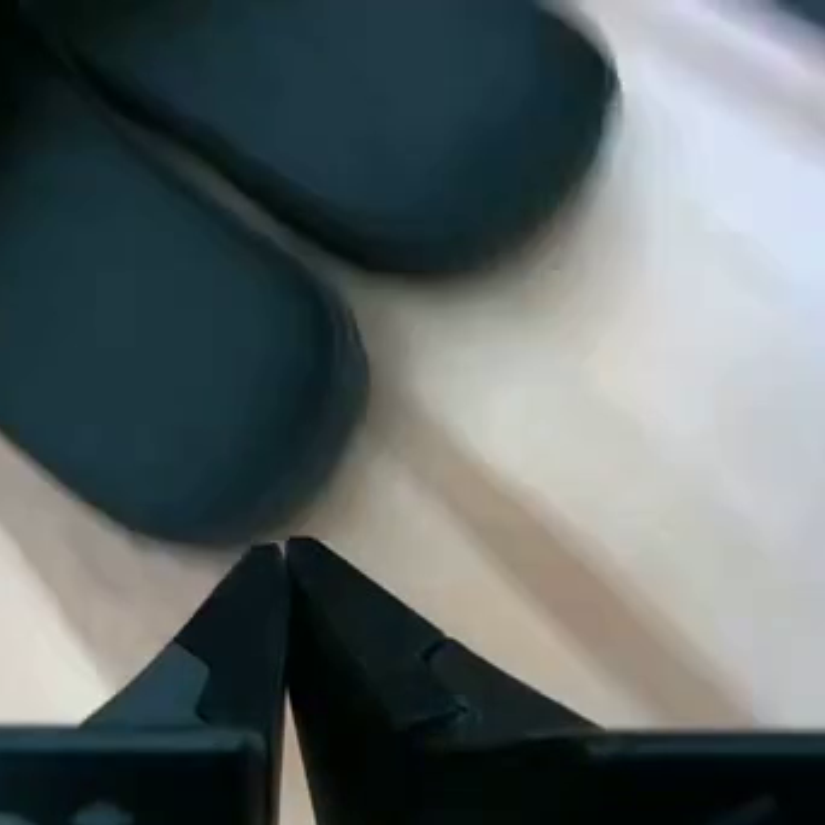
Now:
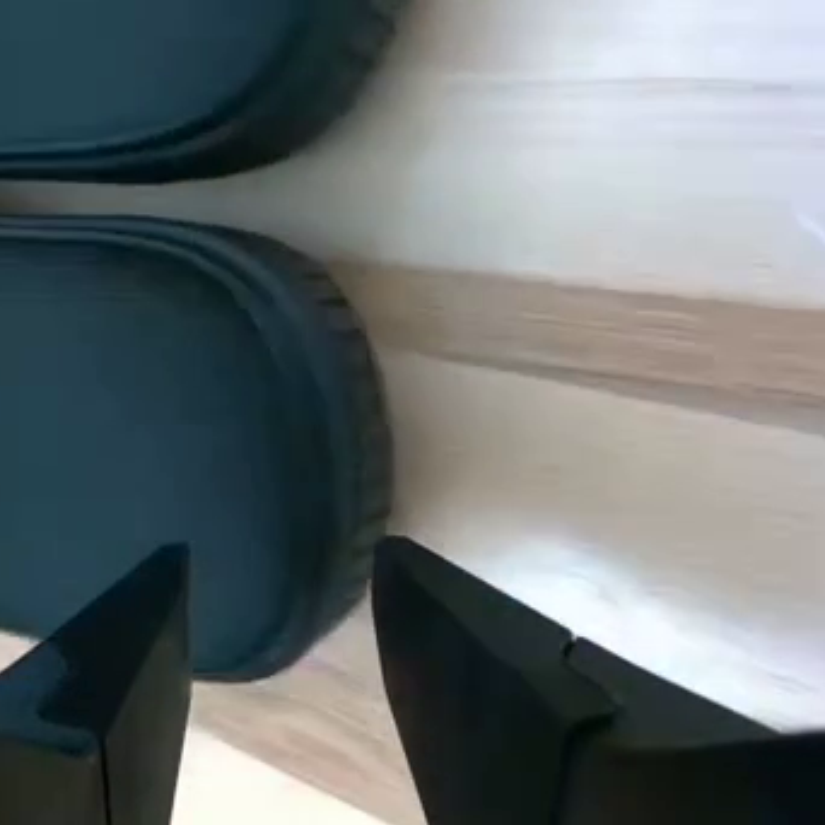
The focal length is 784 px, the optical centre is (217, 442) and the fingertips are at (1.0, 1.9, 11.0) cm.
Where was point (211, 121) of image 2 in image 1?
[383, 219]
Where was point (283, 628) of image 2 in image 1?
[170, 535]
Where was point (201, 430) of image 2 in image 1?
[221, 400]
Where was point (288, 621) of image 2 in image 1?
[177, 532]
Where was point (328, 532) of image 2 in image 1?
[253, 499]
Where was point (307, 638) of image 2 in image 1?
[175, 543]
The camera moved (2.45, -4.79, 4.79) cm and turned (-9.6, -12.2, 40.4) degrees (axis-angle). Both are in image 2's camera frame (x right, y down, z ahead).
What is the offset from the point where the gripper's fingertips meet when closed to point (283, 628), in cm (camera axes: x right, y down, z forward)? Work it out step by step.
In image 1: (170, 535)
Lens distortion: small
Without the rotation = (170, 535) rotated by (9.6, 12.2, -40.4) degrees = (352, 365)
Parallax in y = 365 - 628 = -263 px
Pixels from centre = 365 - 442 = -77 px
Depth = (focal length * move down - pixels from centre * move ahead) / parallax = (784 * (-4.79) - (-77) * 4.79) / (-263) = (-3755.36 - (-368.83)) / (-263) = -3386.53 / (-263) = 12.9 cm
Right of the camera = (x - centre x) * depth / focal length = (283 - 217) * 12.9 / 784 = 1.1 cm
Down from the camera = (y - centre y) * depth / focal length = (628 - 442) * 12.9 / 784 = 3.1 cm
From the fingertips = (right, down, depth) - fingertips = (1.1, 3.1, 12.9) - (1.0, 1.9, 11.0) = (0.1, 1.2, 1.9) cm
Between the fingers? maybe
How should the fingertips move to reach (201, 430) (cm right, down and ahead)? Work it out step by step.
In image 1: (221, 400)
Lens distortion: small
Without the rotation = (221, 400) rotated by (9.6, 12.2, -40.4) degrees = (303, 224)
Parallax in y = 224 - 430 = -206 px
Pixels from centre = 224 - 442 = -218 px
Depth = (focal length * move down - pixels from centre * move ahead) / parallax = (784 * (-4.79) - (-218) * 4.79) / (-206) = (-3755.36 - (-1044.22)) / (-206) = -2711.14 / (-206) = 13.2 cm
Right of the camera = (x - centre x) * depth / focal length = (201 - 217) * 13.2 / 784 = -0.3 cm
Down from the camera = (y - centre y) * depth / focal length = (430 - 442) * 13.2 / 784 = -0.2 cm
From the fingertips = (right, down, depth) - fingertips = (-0.3, -0.2, 13.2) - (1.0, 1.9, 11.0) = (-1.3, -2.1, 2.2) cm
Between the fingers? no
